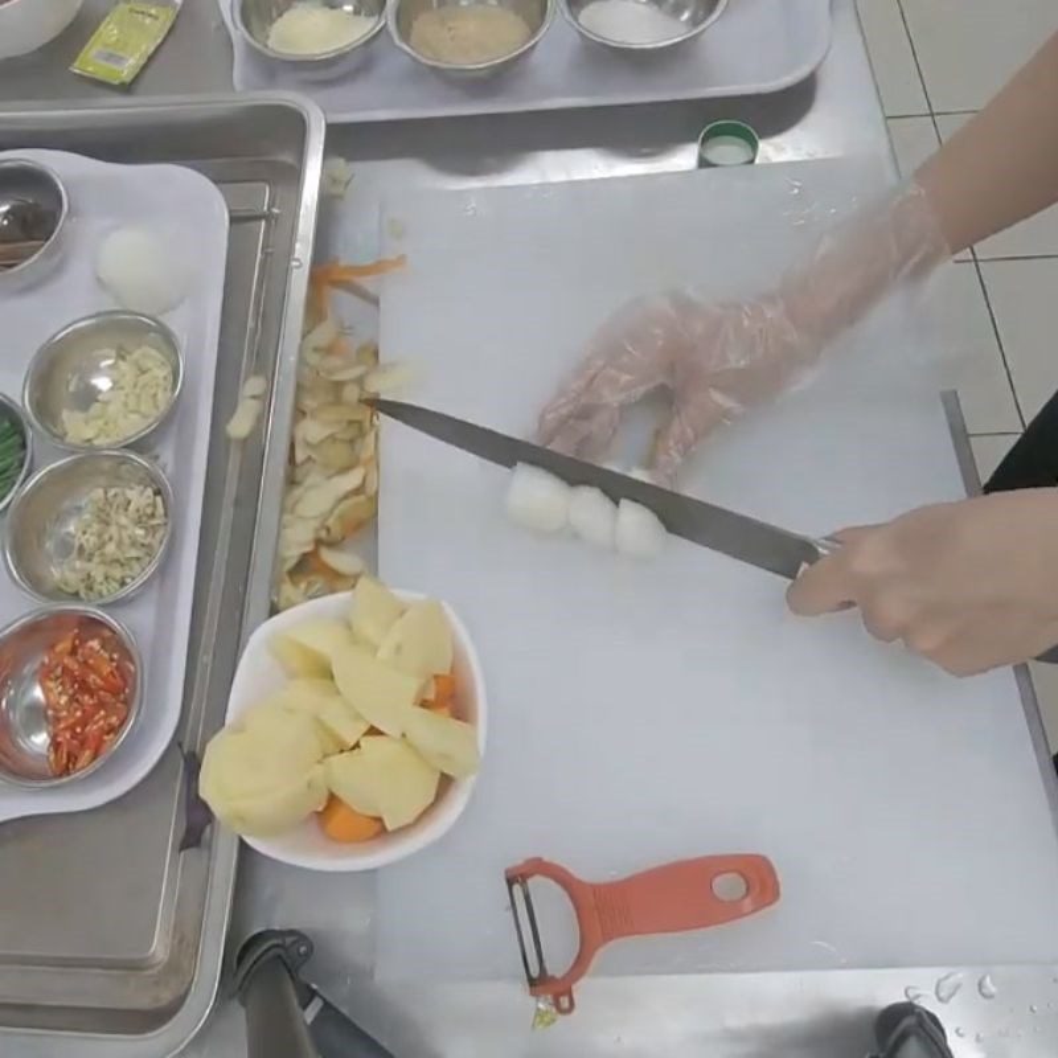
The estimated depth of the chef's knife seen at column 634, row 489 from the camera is 87.4cm.
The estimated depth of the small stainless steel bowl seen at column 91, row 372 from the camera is 95.0cm.
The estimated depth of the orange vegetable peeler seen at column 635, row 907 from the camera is 79.2cm.
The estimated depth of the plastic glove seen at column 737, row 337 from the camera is 92.1cm.
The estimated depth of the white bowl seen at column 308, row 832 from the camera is 78.2cm.
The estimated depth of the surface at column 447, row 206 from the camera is 99.8cm.
